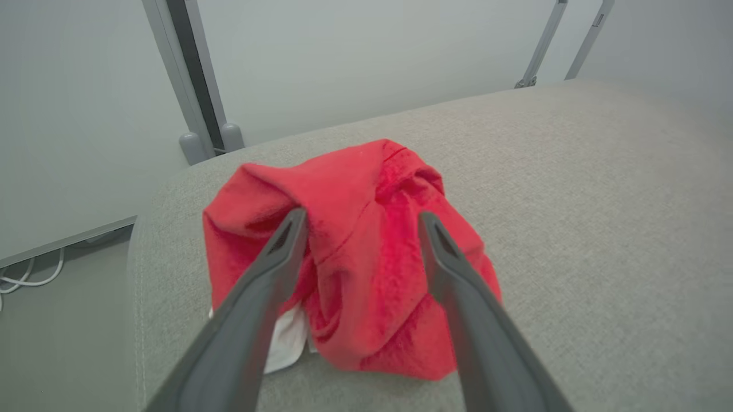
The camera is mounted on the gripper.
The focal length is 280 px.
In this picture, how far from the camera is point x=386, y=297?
13.0 centimeters
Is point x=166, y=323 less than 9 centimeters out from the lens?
no
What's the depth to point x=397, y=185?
15.4 centimeters
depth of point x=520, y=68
102.7 centimeters
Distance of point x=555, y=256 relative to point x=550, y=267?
1.4 centimeters
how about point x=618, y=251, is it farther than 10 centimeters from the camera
yes
